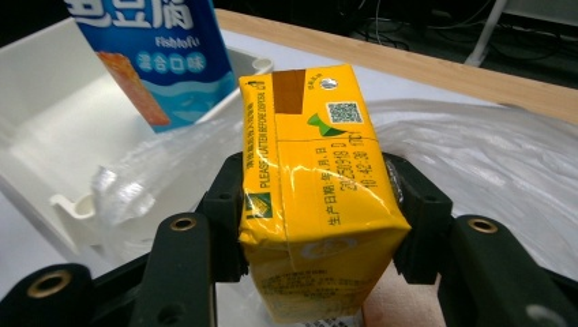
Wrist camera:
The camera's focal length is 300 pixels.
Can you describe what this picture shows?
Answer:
A black gripper holds a yellow drink carton above a table with a white bin, a blue snack package and clear plastic bags.
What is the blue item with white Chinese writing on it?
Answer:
a fish tofu snack package
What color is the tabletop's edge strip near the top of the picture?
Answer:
light brown, like wood
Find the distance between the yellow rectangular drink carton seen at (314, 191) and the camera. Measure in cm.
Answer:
6.4
